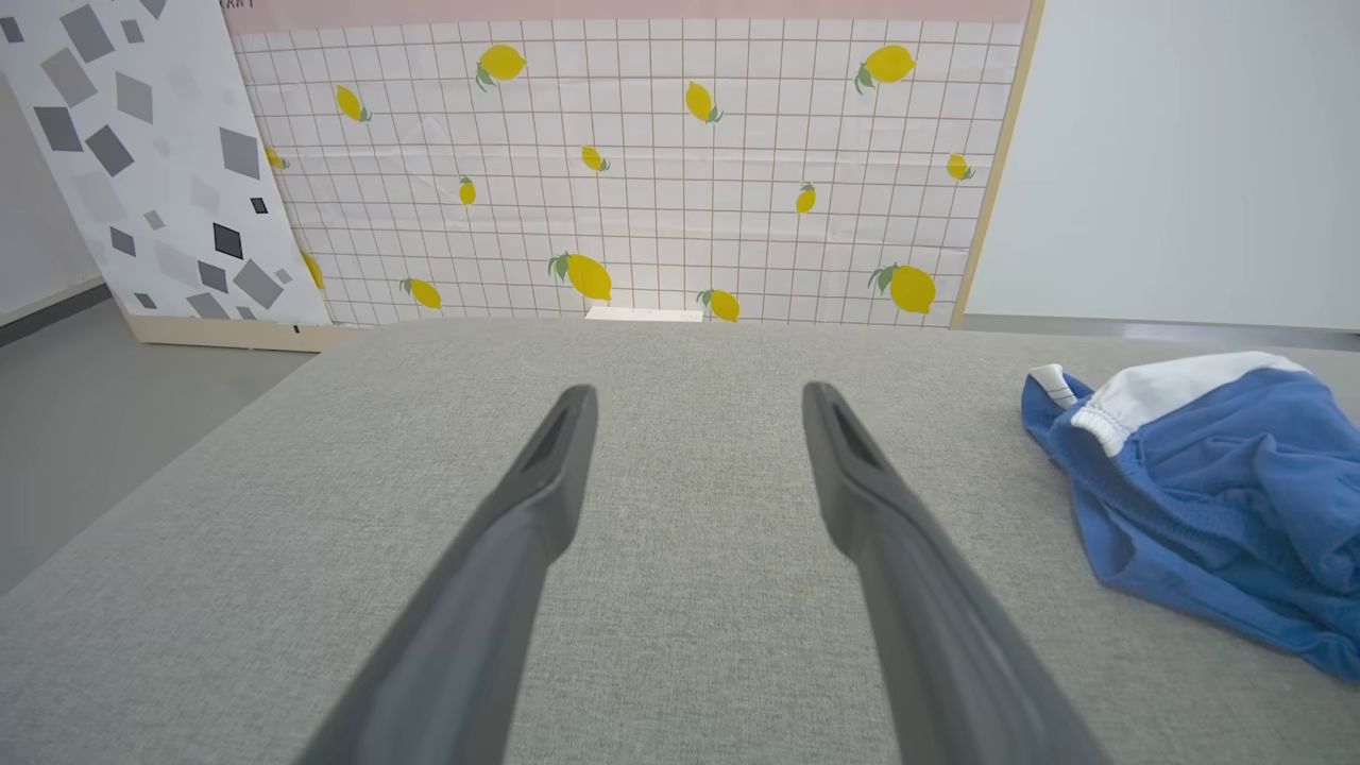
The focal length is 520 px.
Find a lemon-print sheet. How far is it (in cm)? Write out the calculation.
Location: (725, 168)
Opposite edges: (274, 172), (990, 173)
Apparent span = √((990 - 274)² + (173 - 172)²) = 716 px
Physical span ≈ 124.1 cm
Distance from the camera = focal length × physical span / apparent span = 520 × 124.1 / 716 = 90.1 cm
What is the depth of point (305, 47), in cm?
82.3
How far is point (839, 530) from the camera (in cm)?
9.3
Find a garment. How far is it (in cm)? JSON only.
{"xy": [1206, 453], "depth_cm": 22.7}
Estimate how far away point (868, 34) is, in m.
0.74
